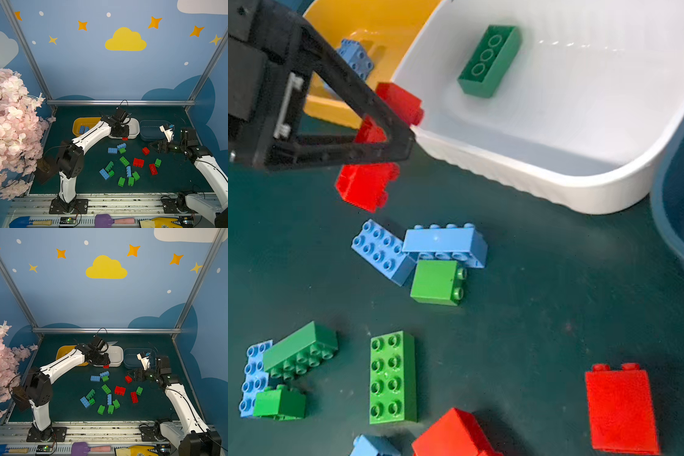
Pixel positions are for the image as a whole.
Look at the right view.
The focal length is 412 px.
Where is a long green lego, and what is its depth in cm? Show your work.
Pixel: (490, 61)
Endpoints: (471, 94), (511, 26)
Span in the image = √((511 − 471)² + (94 − 26)²) = 79 px
Physical span ≈ 7.5 cm
Distance = focal length × physical span ÷ span in the image = 412 × 7.5 ÷ 79 = 39.1 cm
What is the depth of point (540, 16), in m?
0.38
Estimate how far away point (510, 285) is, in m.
0.32
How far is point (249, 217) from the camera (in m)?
0.55
